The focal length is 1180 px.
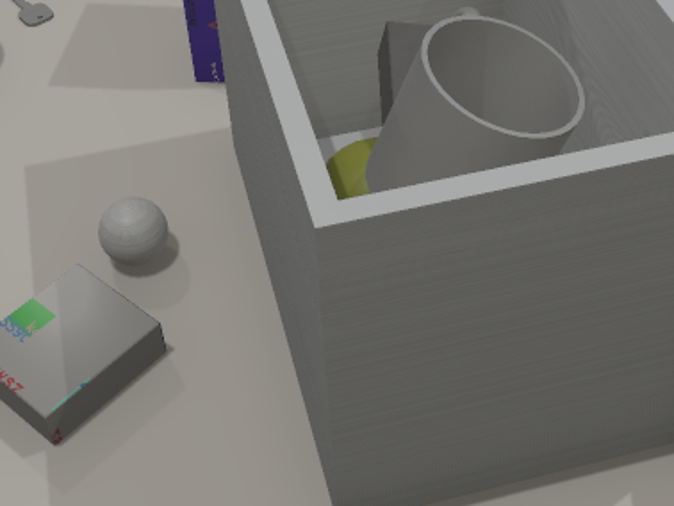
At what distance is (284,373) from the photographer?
68.2 centimetres

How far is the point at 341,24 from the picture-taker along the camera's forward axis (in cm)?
74.5

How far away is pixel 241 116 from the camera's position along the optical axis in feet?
2.279

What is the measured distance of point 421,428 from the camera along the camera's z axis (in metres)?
0.570

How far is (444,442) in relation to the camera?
0.584 m

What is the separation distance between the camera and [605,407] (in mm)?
597

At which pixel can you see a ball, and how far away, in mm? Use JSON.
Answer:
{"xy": [132, 230], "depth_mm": 712}

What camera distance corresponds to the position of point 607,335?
55.3 centimetres

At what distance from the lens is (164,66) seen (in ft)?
2.882
